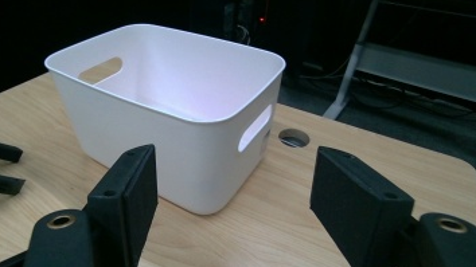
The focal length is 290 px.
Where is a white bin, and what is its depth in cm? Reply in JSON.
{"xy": [186, 99], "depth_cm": 48.4}
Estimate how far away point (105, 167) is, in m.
0.422
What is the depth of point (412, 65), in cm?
140.1
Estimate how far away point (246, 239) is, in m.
0.332
